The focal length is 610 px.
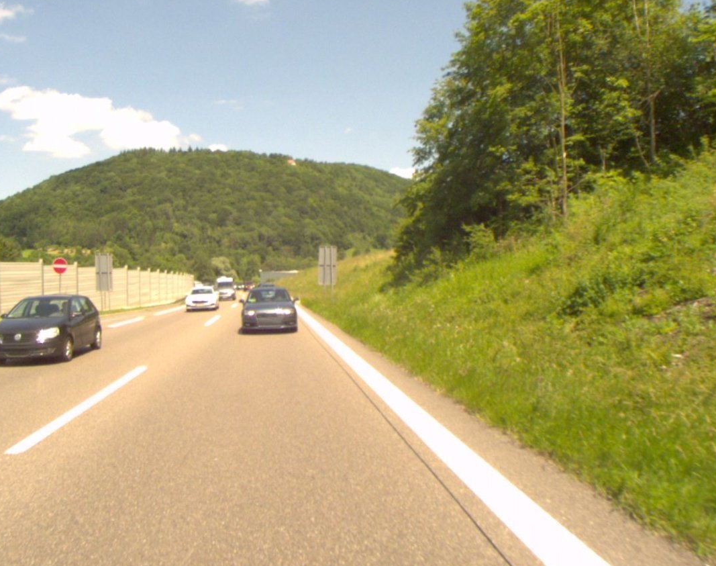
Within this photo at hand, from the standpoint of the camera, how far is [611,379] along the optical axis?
28.9ft

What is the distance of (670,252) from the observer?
14.3 meters

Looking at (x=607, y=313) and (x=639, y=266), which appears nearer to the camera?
(x=607, y=313)

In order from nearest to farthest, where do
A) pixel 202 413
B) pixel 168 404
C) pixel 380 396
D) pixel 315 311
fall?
pixel 202 413 < pixel 168 404 < pixel 380 396 < pixel 315 311

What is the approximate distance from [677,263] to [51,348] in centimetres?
1278

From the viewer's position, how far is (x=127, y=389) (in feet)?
31.5

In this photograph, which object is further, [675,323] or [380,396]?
[675,323]

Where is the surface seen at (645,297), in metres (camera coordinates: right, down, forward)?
(5.73, 0.30, 13.70)

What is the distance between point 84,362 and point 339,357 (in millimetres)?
5775

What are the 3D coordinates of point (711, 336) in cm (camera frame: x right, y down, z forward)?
(522, 83, 1028)

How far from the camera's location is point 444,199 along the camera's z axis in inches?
1184

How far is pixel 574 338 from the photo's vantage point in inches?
511

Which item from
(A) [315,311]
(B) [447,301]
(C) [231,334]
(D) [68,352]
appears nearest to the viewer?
(D) [68,352]

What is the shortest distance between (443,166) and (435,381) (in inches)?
987

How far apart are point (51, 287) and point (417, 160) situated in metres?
23.4

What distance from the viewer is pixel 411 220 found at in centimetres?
4656

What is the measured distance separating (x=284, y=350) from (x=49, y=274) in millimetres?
22550

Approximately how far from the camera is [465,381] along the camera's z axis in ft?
26.9

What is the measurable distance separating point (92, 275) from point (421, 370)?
31.9 m

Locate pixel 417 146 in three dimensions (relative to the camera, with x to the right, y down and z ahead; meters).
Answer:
(3.30, -8.55, 39.68)

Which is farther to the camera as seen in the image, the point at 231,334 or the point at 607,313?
the point at 231,334

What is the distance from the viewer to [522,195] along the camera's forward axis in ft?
89.0

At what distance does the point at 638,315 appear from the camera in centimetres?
1229
